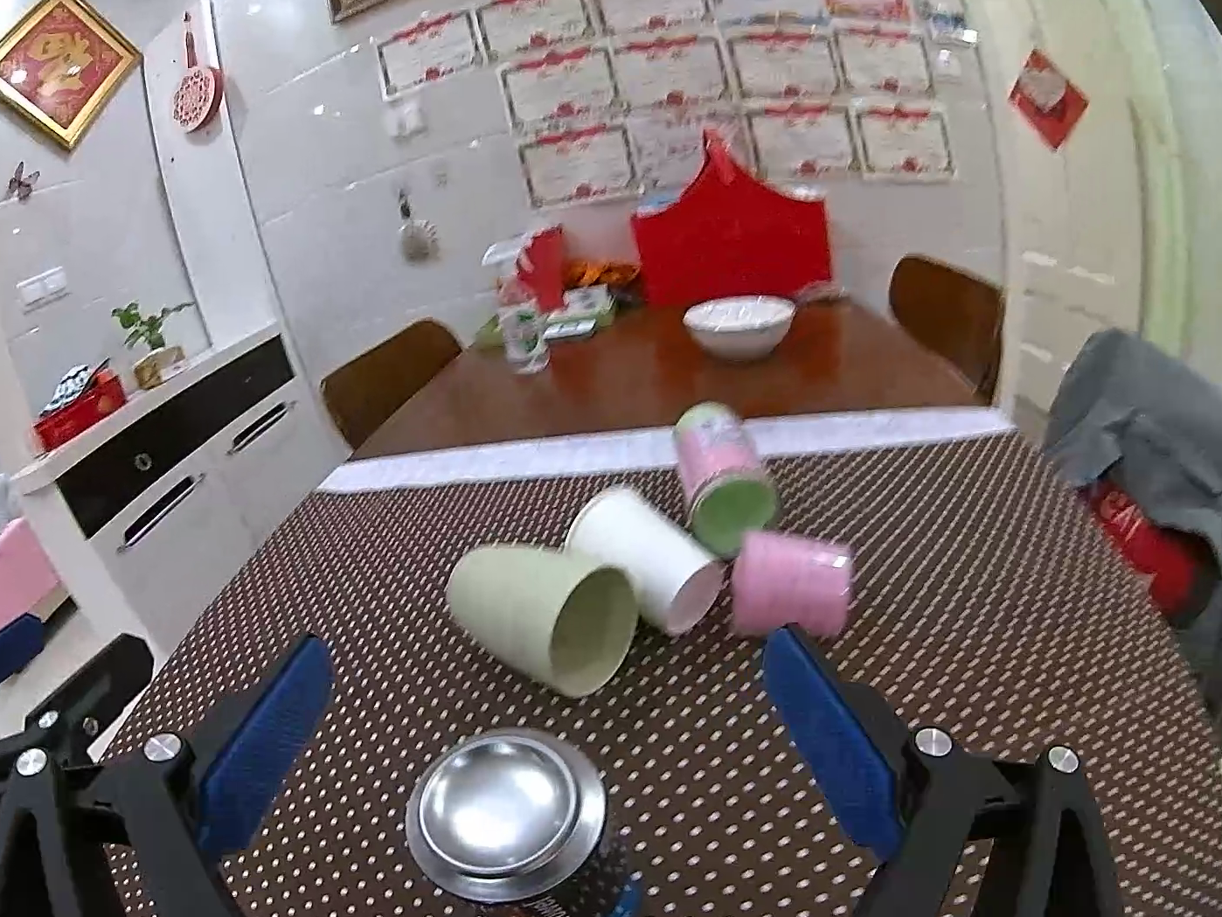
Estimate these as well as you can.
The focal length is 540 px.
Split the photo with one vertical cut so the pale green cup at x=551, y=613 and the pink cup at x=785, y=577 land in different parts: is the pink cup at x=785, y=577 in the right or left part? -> Right.
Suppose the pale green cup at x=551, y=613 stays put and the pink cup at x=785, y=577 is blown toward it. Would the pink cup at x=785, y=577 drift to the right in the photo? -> No.
